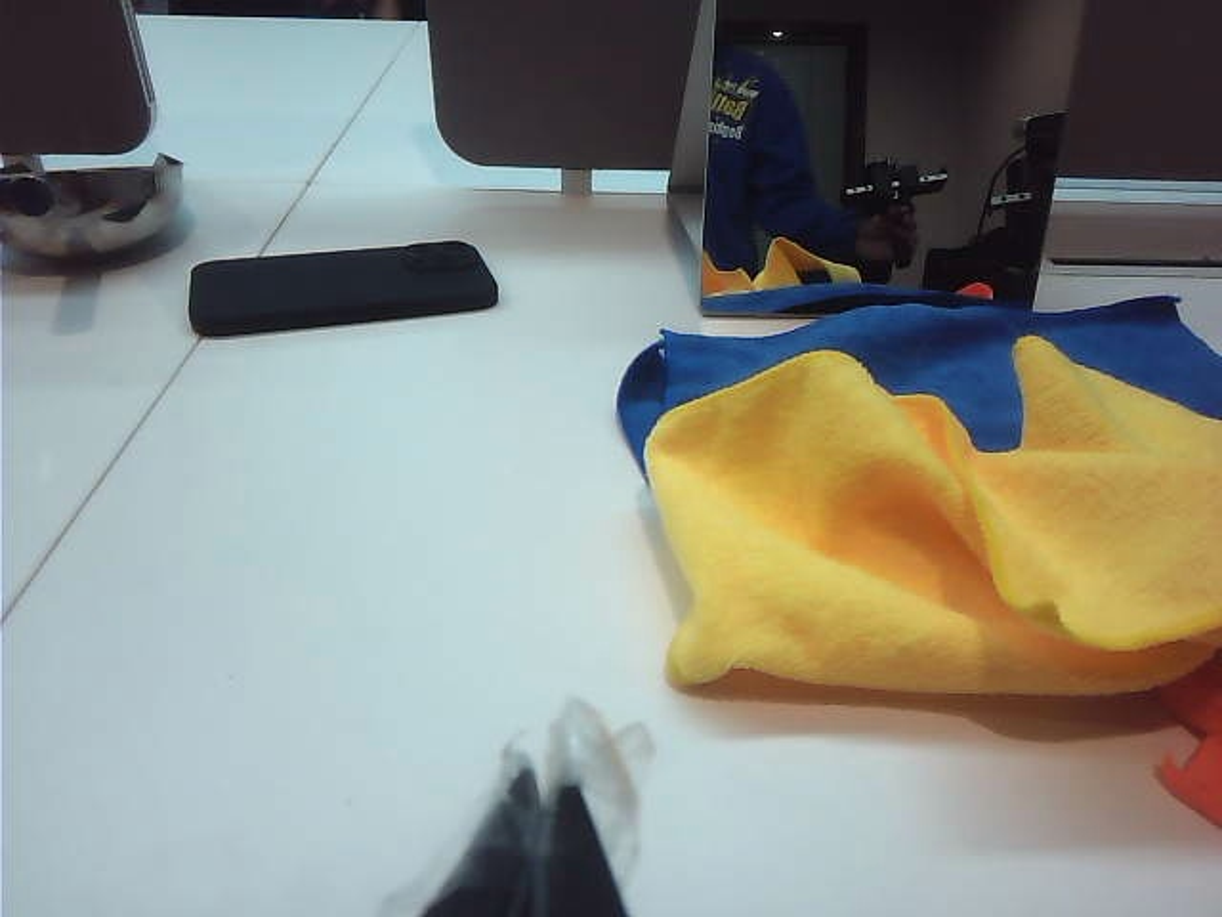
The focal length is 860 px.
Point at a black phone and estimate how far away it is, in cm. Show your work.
Pixel: (340, 289)
Opposite edges: (189, 301), (491, 275)
Span in the image = sqrt((491 - 189)^2 + (301 - 275)^2) = 303 px
Actual span: about 16.0 cm
Distance from the camera = focal length * actual span / span in the image = 860 * 16.0 / 303 = 45.4 cm
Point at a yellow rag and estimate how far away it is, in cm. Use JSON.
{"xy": [900, 535], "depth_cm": 29.6}
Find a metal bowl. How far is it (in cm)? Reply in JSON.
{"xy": [84, 209], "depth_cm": 49.2}
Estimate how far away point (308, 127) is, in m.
0.765
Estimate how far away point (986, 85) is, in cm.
47.3
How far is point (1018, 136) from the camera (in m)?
0.484
